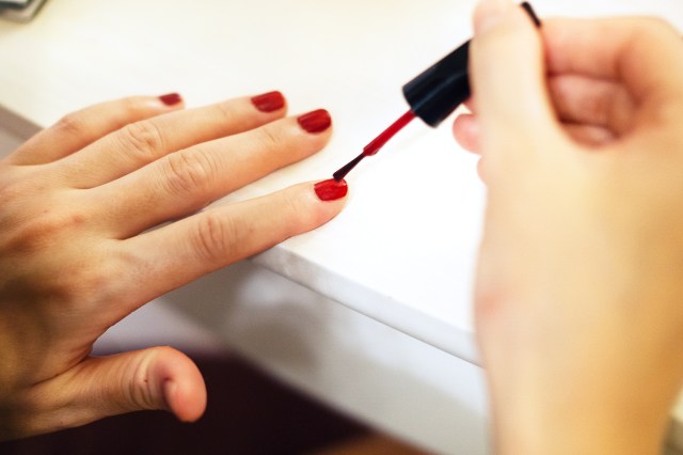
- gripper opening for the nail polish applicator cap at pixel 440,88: 14 millimetres
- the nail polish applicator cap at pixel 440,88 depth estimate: 227 millimetres
